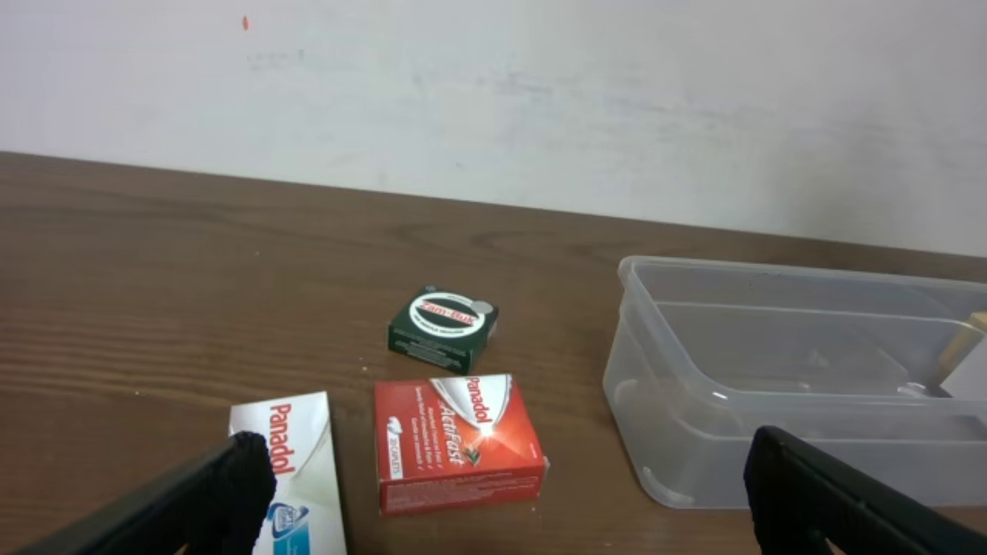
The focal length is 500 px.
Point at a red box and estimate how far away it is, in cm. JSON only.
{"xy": [460, 460], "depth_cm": 25.9}
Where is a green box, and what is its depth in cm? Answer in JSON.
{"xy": [440, 330], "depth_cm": 35.7}
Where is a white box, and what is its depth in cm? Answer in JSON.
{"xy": [303, 523], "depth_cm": 22.1}
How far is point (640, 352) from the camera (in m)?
0.305
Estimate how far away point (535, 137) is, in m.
0.581
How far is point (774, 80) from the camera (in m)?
0.561
